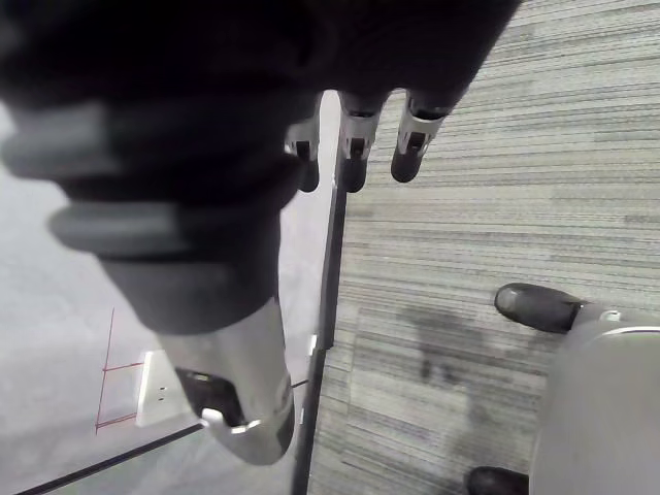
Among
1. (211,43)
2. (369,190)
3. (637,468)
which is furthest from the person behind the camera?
(369,190)

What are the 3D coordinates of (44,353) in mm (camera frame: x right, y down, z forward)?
(-230, 78, 256)

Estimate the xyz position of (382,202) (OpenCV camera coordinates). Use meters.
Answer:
(0.142, -0.133, 0.727)

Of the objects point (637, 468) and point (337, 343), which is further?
point (337, 343)

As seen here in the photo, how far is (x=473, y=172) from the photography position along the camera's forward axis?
0.632 metres

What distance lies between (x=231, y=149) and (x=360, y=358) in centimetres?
69.3

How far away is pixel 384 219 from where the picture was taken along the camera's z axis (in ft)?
2.349

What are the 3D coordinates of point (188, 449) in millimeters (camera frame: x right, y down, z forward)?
(-162, 231, 377)

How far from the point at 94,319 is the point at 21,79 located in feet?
1.051

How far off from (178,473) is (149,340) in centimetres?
17.1

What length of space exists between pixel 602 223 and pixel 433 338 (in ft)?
1.129

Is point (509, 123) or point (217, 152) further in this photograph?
point (509, 123)

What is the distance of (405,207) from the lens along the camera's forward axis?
0.694 meters

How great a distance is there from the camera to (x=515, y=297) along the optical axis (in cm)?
54.5

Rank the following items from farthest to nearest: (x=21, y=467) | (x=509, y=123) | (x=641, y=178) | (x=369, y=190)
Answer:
(x=369, y=190)
(x=509, y=123)
(x=641, y=178)
(x=21, y=467)

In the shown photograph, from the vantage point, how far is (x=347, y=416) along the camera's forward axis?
0.687 m

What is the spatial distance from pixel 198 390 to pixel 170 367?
0.340 metres

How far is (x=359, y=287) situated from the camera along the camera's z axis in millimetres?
720

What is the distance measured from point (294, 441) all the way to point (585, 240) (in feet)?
2.029

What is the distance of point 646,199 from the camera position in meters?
0.488

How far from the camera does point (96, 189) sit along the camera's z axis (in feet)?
0.139

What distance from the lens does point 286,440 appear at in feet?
0.294

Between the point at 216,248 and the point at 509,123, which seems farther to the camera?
the point at 509,123
